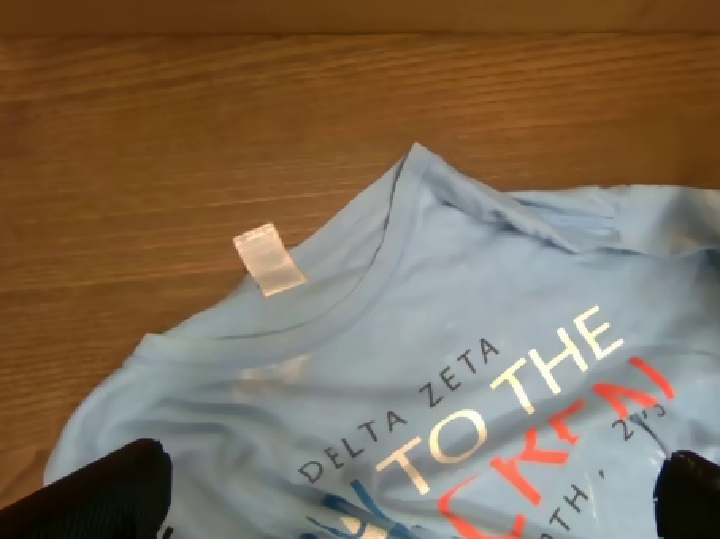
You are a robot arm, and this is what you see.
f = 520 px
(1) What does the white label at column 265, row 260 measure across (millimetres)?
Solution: Around 26 millimetres across.
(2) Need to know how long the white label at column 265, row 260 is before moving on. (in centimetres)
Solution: I'd say 4.5 centimetres.
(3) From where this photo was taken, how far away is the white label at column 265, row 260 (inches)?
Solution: The depth is 12.7 inches.
